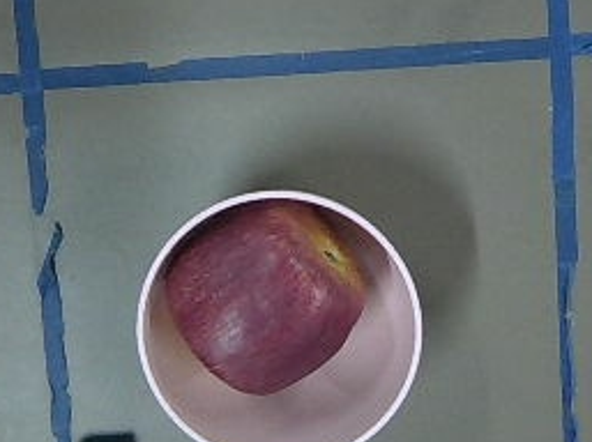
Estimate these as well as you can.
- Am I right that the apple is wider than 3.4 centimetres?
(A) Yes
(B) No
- (A)
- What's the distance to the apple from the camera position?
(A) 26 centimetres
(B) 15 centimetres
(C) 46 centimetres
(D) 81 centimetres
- (C)
